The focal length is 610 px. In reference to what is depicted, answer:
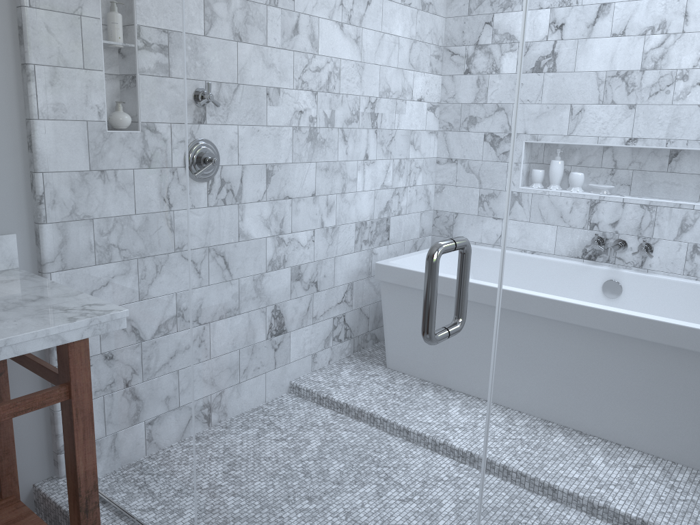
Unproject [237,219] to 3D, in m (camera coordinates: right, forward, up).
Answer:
(-0.76, 4.10, 0.29)

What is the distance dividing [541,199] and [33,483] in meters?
3.97

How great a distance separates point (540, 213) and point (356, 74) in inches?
71.8

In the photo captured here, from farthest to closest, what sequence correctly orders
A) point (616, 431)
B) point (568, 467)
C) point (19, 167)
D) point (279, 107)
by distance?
point (279, 107)
point (616, 431)
point (568, 467)
point (19, 167)

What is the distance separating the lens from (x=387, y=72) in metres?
4.97

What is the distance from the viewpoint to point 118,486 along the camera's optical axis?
3.74m

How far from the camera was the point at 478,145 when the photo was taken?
16.6 ft

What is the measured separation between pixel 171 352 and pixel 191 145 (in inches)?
56.0

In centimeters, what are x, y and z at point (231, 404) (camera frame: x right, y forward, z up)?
(-74, 376, -88)

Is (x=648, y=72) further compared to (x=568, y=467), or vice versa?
(x=648, y=72)

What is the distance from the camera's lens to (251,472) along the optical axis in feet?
10.8

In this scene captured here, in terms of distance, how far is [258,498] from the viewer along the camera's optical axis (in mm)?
3116

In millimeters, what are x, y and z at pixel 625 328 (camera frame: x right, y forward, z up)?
(1708, 3754, -409)

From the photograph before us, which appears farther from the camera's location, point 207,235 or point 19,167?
point 207,235

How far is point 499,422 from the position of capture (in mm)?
3628

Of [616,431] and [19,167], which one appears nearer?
[19,167]

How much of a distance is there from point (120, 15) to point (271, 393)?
9.56ft

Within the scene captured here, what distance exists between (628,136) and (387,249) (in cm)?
206

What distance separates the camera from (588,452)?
137 inches

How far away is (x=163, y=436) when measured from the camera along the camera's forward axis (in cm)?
372

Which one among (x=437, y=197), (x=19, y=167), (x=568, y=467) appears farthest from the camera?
(x=437, y=197)

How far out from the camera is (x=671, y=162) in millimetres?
4643

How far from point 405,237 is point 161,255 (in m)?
1.90
